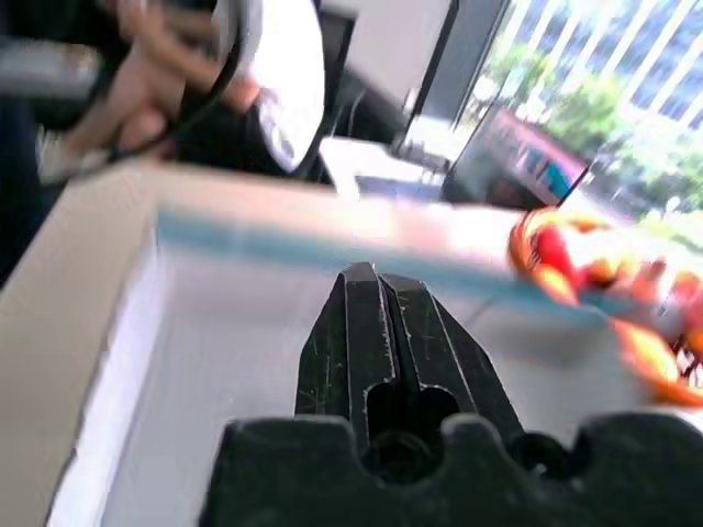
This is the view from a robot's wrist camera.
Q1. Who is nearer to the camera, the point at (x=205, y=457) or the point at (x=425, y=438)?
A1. In this photo, of the point at (x=205, y=457) and the point at (x=425, y=438), the one closer to the camera is the point at (x=425, y=438).

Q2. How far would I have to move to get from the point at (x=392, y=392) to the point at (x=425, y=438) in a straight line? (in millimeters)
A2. A straight line from the point at (x=392, y=392) to the point at (x=425, y=438) would be 9 mm long.

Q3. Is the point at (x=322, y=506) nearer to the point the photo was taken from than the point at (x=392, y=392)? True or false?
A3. True.

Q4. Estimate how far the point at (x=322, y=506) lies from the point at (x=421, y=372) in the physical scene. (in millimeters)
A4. Measured point to point, the point at (x=421, y=372) and the point at (x=322, y=506) are 27 mm apart.

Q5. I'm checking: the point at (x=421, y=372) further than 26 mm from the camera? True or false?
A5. True.

